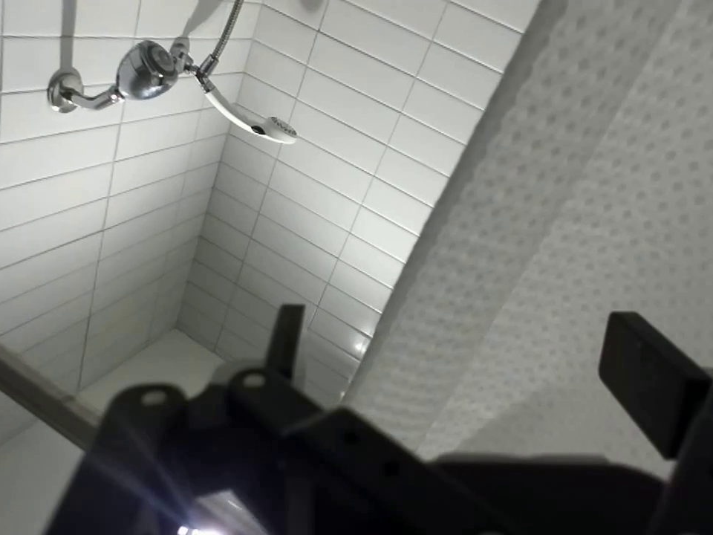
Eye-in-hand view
Query: Next: the spot at pixel <254, 383> or the pale dotted shower curtain @ <548, 282>, which is closer to the camera? Use a full sentence.
Result: Between the spot at pixel <254, 383> and the pale dotted shower curtain @ <548, 282>, the one more in the foreground is the spot at pixel <254, 383>.
Query: distance from the spot at pixel <700, 166> to the pale dotted shower curtain @ <548, 282>? Use a full sentence.
Result: Measured in 3D, the distance from the spot at pixel <700, 166> to the pale dotted shower curtain @ <548, 282> is 0.073 metres.
Query: Which is farther from the spot the photo was taken from, the spot at pixel <700, 166> or the spot at pixel <275, 82>? Use a full sentence.
Result: Of the spot at pixel <700, 166> and the spot at pixel <275, 82>, the more distant from the viewpoint is the spot at pixel <275, 82>.
Query: Give me the depth of the spot at pixel <385, 61>. Use a full sentence.
Result: From the lens, the spot at pixel <385, 61> is about 1.092 metres away.
